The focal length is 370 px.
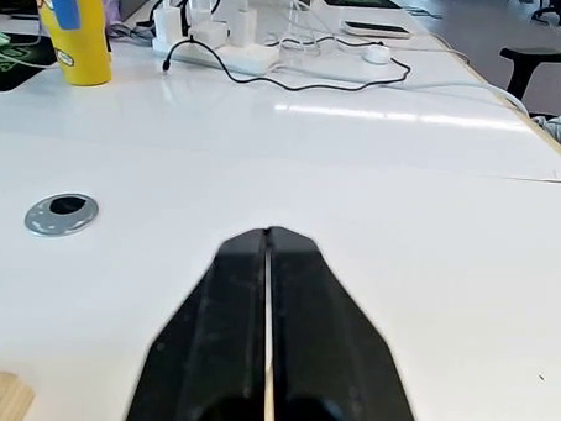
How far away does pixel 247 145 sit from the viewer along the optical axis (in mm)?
429

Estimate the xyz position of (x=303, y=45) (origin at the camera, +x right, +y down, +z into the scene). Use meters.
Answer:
(0.043, -0.319, 0.745)

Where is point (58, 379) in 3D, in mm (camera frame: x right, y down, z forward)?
(-122, 94, 196)

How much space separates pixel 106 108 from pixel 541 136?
563 millimetres

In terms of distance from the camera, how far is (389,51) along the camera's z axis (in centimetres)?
70.1

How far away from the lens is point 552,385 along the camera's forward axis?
231 millimetres

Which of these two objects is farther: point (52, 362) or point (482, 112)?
point (482, 112)

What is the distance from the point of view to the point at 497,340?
0.254 m

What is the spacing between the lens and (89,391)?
7.62 inches

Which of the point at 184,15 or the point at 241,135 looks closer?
the point at 241,135

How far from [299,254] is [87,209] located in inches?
11.33

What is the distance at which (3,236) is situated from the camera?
11.00 inches

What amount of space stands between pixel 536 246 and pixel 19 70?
26.57 inches

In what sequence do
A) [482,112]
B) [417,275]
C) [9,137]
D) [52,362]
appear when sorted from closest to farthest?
[52,362], [417,275], [9,137], [482,112]

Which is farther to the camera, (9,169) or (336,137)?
(336,137)

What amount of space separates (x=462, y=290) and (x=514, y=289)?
0.041 meters

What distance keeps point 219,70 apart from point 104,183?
13.15 inches

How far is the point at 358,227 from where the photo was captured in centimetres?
33.2

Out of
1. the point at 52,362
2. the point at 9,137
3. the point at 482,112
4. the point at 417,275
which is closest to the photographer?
the point at 52,362

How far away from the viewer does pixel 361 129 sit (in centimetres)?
48.8

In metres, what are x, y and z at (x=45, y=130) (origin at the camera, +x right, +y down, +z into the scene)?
(-0.267, -0.091, 0.412)

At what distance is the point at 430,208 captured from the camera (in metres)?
0.366

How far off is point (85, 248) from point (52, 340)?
0.082 meters
